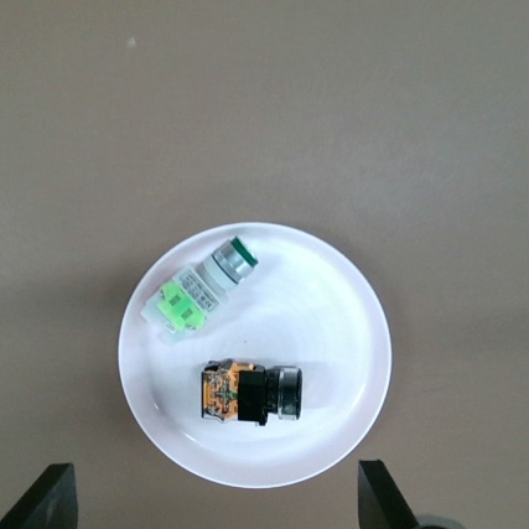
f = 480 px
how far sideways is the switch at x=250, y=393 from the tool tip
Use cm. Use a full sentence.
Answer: Seen from the wrist camera, the switch at x=250, y=393 is offset from the fingertips by 1.4 centimetres right.
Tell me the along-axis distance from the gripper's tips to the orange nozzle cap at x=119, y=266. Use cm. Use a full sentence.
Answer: I can't tell, because I don't see any orange nozzle cap.
